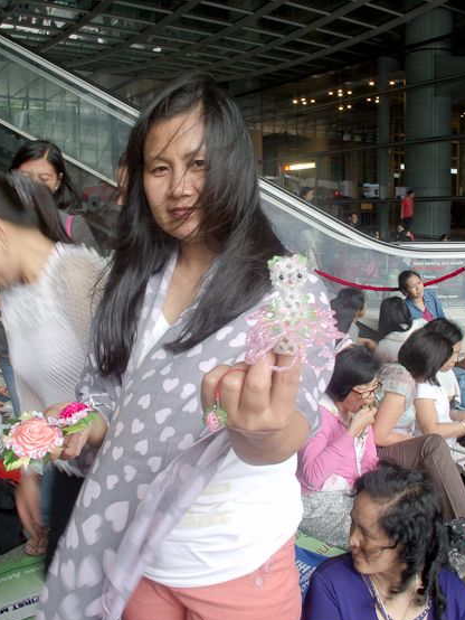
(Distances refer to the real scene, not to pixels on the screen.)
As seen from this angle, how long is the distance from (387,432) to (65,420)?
8.42 ft

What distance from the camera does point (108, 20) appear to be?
61.6ft

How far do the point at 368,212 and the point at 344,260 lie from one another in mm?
13676

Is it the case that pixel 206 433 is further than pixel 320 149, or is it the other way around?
pixel 320 149

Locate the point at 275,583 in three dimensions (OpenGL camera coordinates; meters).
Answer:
(0.08, -0.51, -1.16)

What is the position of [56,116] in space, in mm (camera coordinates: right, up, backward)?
(-2375, 2602, -8093)

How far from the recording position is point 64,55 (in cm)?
2219

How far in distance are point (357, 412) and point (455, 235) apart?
1645 cm

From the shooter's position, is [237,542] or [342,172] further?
[342,172]

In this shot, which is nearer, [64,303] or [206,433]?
[206,433]

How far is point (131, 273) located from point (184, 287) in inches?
5.7

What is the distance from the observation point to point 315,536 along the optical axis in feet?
9.36

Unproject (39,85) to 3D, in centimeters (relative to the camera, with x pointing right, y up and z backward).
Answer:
(-257, 299, -798)

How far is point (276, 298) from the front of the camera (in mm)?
811

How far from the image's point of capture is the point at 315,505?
278 cm

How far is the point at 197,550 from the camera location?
43.2 inches

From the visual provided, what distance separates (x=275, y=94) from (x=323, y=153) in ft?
13.1

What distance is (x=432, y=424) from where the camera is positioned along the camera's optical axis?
377 centimetres

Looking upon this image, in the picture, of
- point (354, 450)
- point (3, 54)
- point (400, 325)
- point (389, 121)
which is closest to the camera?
point (354, 450)

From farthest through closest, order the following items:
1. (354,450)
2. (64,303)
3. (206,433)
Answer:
(354,450) > (64,303) > (206,433)

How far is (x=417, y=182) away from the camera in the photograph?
59.6ft

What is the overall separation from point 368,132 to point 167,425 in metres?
20.9

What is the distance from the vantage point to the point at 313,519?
9.16 ft
